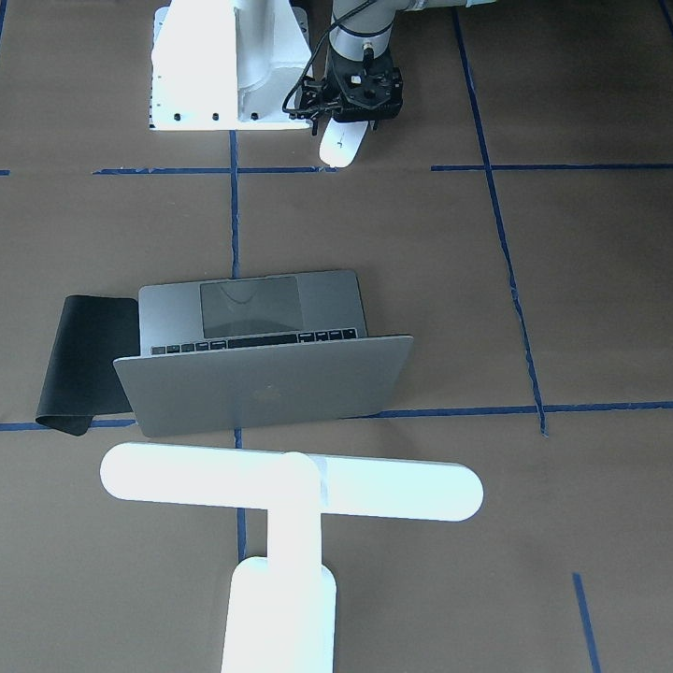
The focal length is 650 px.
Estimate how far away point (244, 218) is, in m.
0.963
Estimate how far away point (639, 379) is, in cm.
88.3
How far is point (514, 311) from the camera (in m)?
0.922
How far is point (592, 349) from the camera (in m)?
0.898
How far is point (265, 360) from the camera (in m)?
0.661
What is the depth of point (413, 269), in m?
0.939
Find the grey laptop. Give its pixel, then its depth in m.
(218, 357), 0.651 m
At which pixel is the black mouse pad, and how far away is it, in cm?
(82, 382), 83.8 cm
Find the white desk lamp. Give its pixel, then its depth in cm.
(280, 613), 42.3 cm
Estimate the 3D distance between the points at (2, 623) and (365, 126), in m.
0.855
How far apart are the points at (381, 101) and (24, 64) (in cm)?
63.3
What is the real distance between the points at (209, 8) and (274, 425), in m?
0.589
